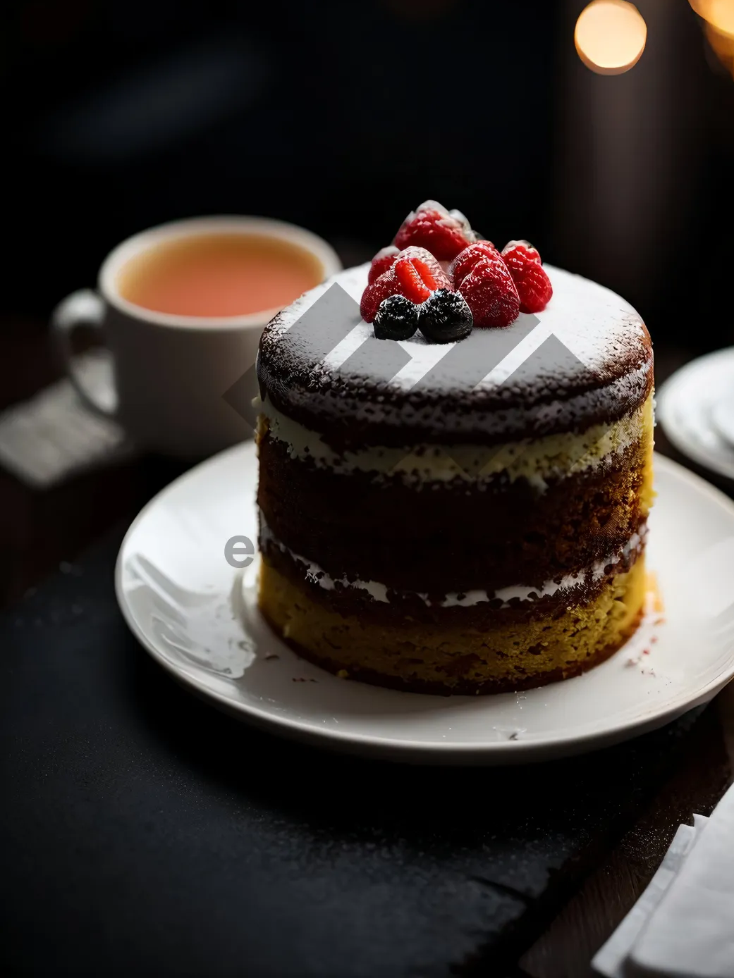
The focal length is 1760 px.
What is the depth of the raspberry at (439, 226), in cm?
55.3
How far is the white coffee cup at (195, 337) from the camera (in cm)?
64.3
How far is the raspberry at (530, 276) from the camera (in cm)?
52.6
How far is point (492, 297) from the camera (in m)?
0.513
